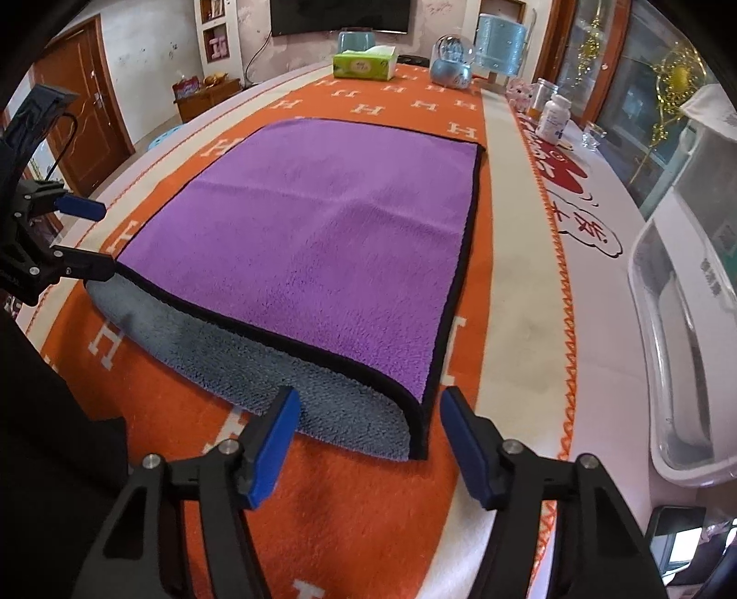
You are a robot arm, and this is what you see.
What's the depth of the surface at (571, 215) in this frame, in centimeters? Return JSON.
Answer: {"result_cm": 25.0}
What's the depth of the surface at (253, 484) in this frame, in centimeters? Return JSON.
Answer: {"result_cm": 6.3}
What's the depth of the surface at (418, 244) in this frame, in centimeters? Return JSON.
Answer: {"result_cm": 19.5}
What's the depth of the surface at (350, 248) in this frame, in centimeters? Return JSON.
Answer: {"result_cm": 19.0}
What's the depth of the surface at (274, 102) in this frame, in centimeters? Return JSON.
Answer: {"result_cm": 37.8}
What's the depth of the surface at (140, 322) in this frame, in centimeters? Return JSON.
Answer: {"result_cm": 14.5}
